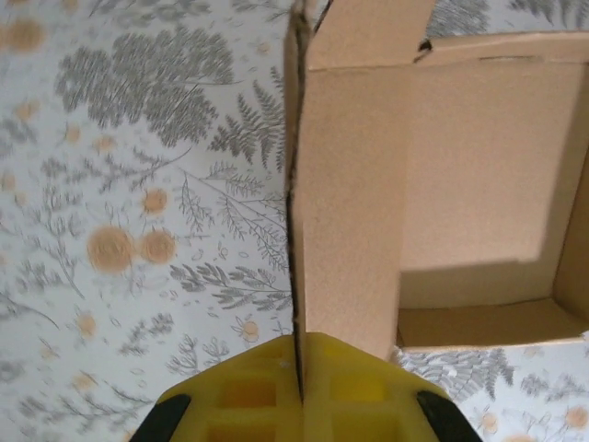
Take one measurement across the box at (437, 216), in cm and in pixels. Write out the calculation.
Physical size ≈ 20.4 cm
Opposite edges: (437, 39), (437, 346)
Size in the image = 346 − 39 = 307 px
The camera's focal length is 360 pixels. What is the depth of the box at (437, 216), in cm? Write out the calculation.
Depth = focal length × physical size ÷ size in the image = 360 × 20.4 ÷ 307 = 23.9 cm
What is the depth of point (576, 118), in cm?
24.2
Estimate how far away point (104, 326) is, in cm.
30.2
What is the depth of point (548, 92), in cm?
23.3
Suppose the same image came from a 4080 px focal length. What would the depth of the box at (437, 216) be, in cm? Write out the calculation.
Depth = focal length × physical size ÷ size in the image = 4080 × 20.4 ÷ 307 = 271.1 cm
